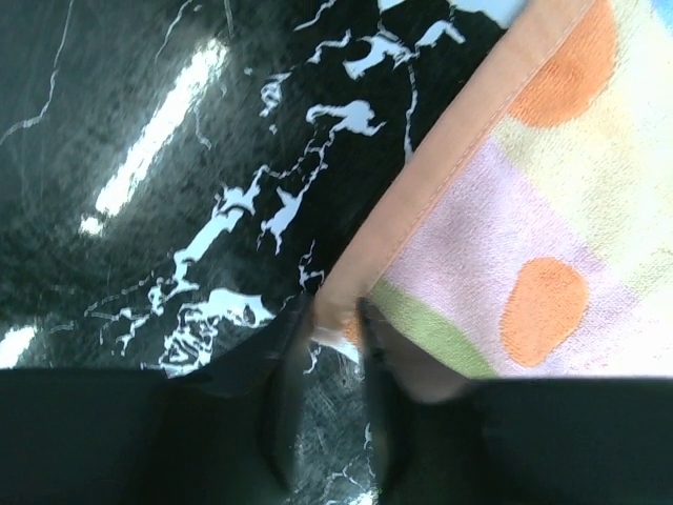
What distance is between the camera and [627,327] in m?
0.17

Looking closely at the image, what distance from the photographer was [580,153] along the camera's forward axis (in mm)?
135

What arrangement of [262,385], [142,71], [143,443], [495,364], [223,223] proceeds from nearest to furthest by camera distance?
[143,443] → [262,385] → [142,71] → [223,223] → [495,364]

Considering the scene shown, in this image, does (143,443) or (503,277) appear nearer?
(143,443)

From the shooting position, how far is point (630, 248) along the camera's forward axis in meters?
0.15

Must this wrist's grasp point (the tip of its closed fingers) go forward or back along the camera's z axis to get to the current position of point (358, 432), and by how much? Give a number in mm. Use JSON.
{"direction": "forward", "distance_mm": 32}

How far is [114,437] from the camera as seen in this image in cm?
3.1

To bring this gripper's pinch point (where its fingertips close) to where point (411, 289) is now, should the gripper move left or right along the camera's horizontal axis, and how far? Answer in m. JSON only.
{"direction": "right", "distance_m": 0.029}

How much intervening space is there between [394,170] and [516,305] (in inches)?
2.84

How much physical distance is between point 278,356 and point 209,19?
94 mm

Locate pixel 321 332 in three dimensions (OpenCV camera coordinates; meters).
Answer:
(-0.006, 0.029, 0.153)

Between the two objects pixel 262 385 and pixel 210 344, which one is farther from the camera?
pixel 210 344

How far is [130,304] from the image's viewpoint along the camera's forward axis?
0.14 meters

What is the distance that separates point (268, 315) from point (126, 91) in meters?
0.09

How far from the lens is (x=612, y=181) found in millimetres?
140

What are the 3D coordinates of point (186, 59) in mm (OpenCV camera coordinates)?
(-43, -56, 116)

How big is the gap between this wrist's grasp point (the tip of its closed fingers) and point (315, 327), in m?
0.01

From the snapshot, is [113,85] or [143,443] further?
[113,85]

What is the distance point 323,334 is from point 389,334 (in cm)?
5.0

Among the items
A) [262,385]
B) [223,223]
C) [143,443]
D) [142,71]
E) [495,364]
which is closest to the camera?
[143,443]

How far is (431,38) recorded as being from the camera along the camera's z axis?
12.1cm

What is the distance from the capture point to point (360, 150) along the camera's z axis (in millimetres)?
132

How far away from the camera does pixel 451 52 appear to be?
12.3cm

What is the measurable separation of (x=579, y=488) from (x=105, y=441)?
3.5 cm

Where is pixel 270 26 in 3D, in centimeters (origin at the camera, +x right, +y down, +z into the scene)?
(-1.9, -6.5, 11.5)

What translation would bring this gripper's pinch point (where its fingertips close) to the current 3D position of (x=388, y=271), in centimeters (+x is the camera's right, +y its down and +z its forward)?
(2.0, -1.4, -0.2)

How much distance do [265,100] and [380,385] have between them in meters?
0.09
